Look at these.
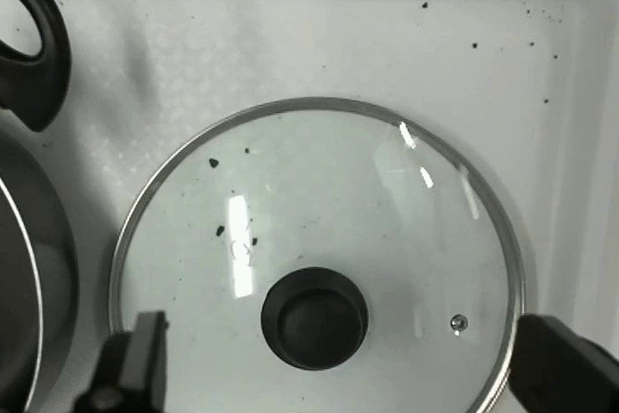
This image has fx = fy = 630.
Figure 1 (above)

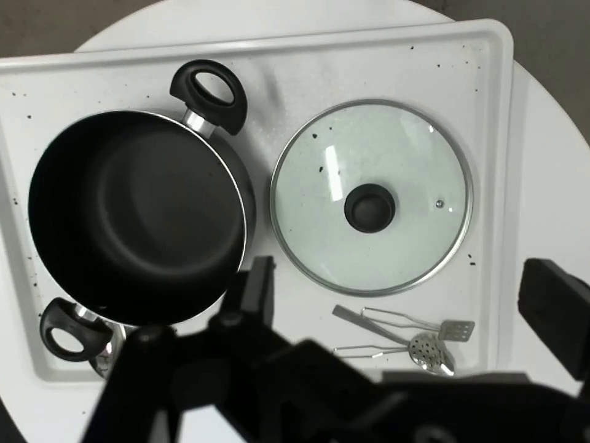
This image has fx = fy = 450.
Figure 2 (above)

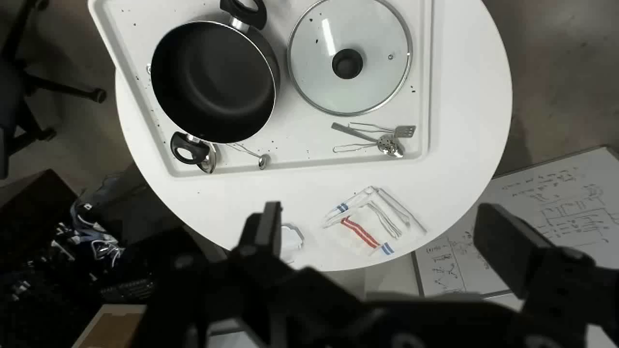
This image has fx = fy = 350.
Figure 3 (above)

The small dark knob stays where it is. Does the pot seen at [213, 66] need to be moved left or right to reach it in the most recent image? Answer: right
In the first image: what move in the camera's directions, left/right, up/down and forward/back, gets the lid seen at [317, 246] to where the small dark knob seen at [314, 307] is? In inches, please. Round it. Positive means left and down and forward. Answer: (+0, +1, -2)
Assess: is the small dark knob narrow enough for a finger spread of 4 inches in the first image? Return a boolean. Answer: true
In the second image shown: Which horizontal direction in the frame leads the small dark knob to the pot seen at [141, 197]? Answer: left
